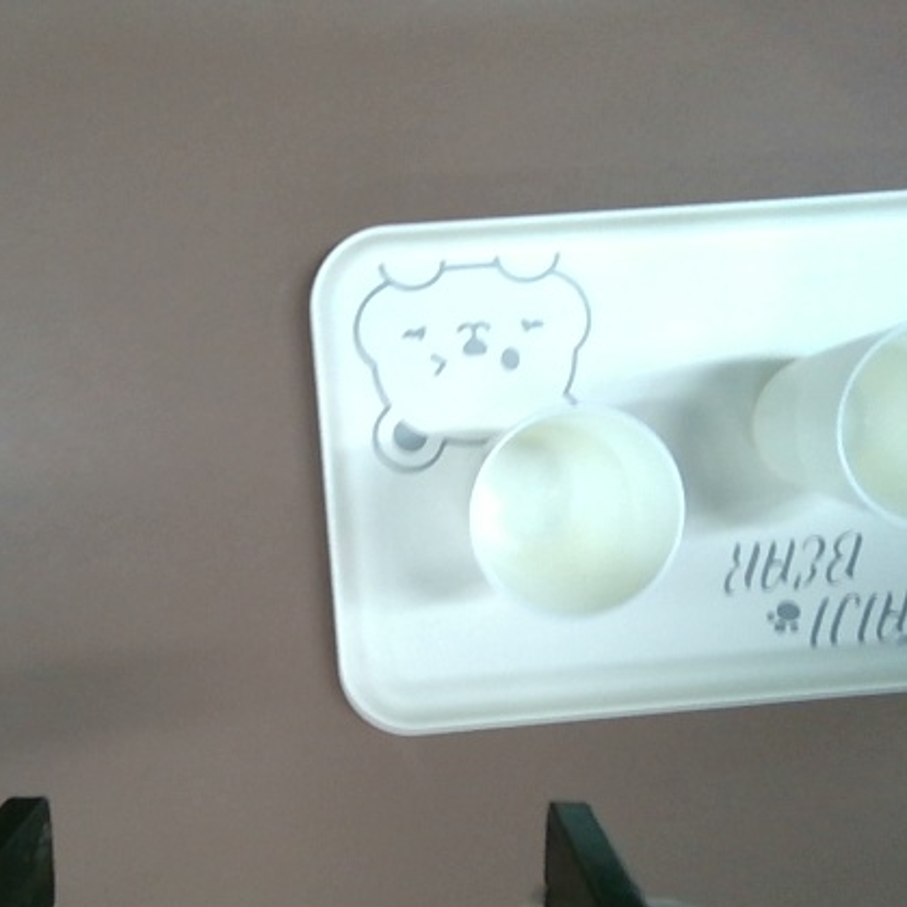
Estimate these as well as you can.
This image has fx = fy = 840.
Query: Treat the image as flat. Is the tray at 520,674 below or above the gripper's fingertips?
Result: above
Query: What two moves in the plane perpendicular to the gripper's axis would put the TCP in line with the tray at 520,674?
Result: 0.088 m to the right / 0.024 m down
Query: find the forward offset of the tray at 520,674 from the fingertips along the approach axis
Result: 0.222 m
